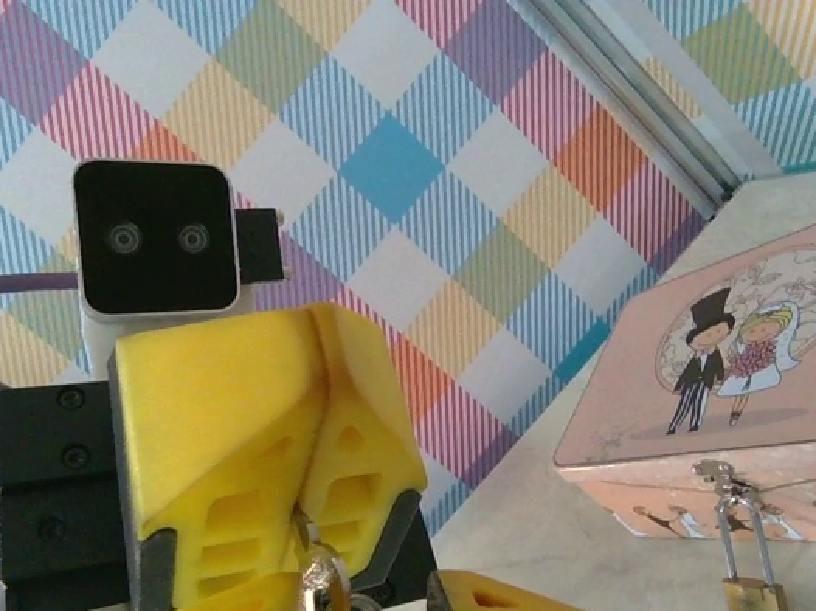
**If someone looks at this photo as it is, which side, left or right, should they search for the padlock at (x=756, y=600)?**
right

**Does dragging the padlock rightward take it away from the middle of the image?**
yes

